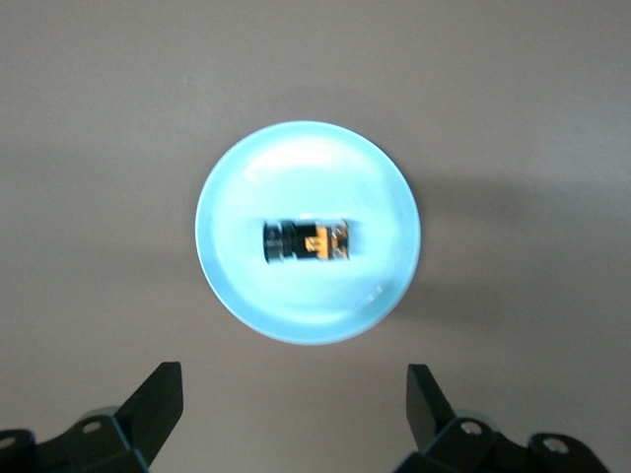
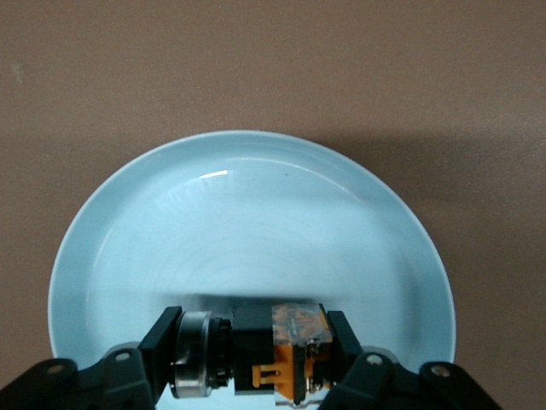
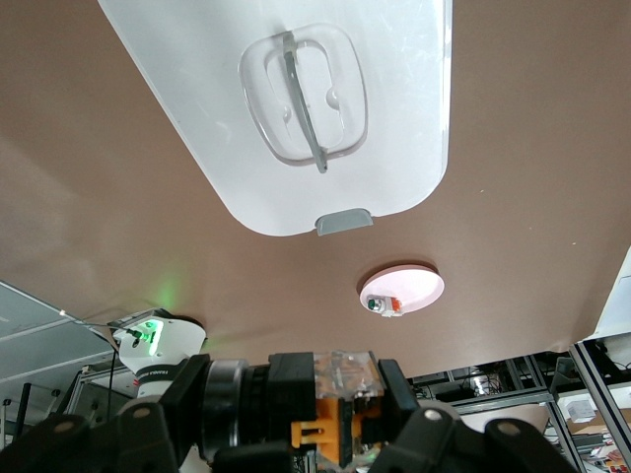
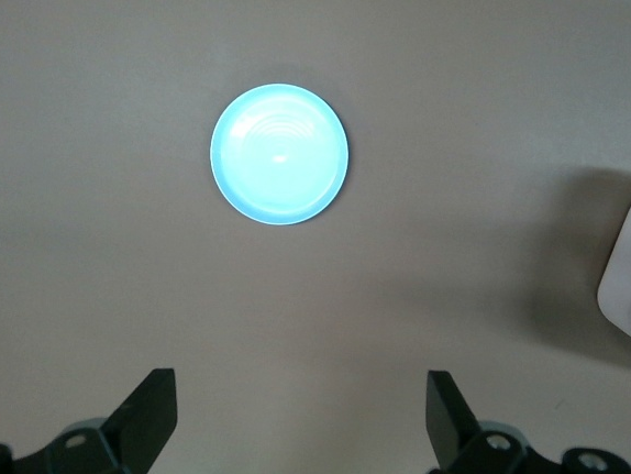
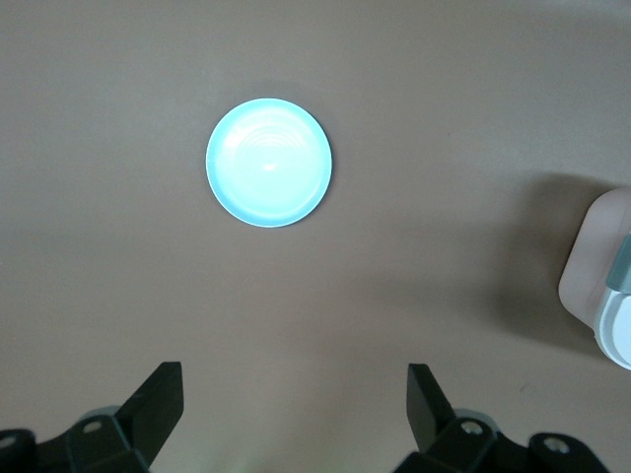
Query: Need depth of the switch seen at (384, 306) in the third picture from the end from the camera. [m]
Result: 0.864
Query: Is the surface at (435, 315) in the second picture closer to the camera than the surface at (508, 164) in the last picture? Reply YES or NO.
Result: YES.
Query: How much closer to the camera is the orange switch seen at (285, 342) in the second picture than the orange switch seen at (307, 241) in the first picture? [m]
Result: 0.171
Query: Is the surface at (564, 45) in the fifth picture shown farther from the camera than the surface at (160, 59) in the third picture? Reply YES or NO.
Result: YES.
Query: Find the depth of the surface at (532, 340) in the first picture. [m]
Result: 0.334
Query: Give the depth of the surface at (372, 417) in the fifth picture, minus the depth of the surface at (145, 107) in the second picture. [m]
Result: 0.483
